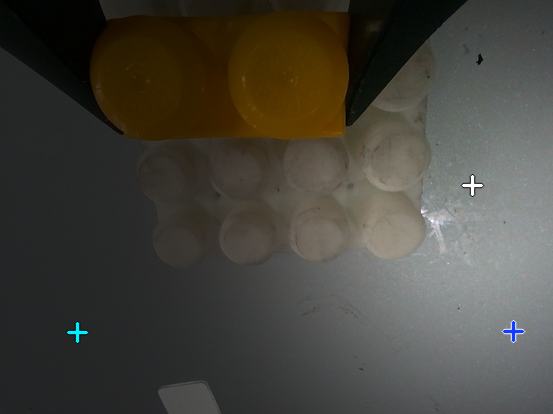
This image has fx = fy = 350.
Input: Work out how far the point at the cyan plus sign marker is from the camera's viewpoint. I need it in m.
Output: 0.212 meters
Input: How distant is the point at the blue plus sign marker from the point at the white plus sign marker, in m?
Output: 0.093 meters
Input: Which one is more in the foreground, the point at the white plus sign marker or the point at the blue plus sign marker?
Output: the point at the white plus sign marker
